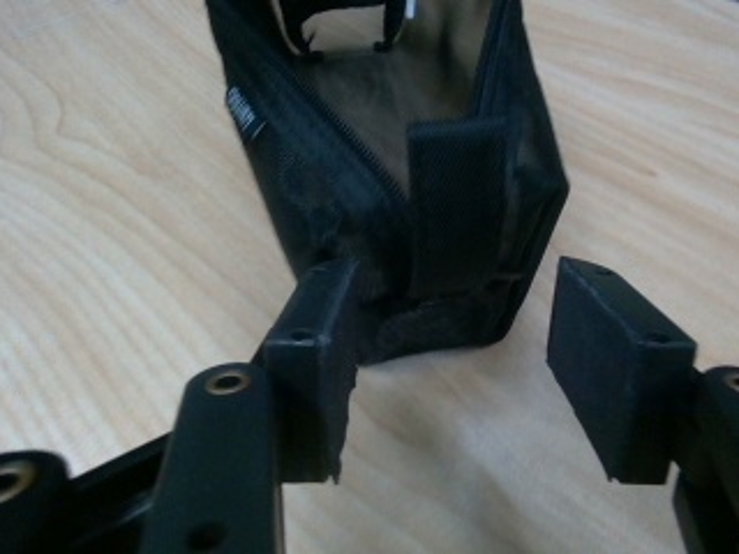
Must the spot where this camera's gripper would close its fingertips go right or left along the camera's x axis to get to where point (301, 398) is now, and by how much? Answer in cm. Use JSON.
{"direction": "left", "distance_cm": 2.7}

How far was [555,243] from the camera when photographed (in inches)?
7.17

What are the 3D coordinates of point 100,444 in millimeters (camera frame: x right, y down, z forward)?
(-76, 47, 147)

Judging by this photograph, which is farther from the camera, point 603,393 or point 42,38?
point 42,38

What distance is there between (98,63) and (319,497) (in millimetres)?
269

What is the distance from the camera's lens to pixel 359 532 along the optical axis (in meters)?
0.13

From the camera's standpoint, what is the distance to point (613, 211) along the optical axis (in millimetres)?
191

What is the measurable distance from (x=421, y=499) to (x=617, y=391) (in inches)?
2.93

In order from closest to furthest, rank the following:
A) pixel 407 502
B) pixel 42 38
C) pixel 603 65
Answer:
pixel 407 502 → pixel 603 65 → pixel 42 38

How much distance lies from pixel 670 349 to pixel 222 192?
182 mm

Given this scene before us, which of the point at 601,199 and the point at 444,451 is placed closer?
the point at 444,451

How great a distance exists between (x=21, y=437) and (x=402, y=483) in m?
0.11

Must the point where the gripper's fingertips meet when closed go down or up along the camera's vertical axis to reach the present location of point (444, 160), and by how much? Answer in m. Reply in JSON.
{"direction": "up", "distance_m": 0.029}

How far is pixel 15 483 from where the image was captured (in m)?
0.06

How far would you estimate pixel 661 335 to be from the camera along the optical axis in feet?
0.23

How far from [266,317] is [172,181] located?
0.09m

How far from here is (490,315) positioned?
0.14 m

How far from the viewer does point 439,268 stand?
113 mm

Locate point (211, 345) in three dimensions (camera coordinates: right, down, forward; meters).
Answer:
(-0.050, 0.022, 0.165)

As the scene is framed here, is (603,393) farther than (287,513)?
No

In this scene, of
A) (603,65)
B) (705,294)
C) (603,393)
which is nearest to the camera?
(603,393)

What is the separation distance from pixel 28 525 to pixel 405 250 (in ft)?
0.26

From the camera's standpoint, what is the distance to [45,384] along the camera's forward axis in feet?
0.53

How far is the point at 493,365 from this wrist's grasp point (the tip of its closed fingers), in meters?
0.05

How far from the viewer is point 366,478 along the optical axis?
0.14 metres

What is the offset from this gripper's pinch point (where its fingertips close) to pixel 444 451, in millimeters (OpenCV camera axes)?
(4, 42, 26)

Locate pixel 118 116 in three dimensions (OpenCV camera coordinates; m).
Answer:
(-0.120, -0.078, 0.251)
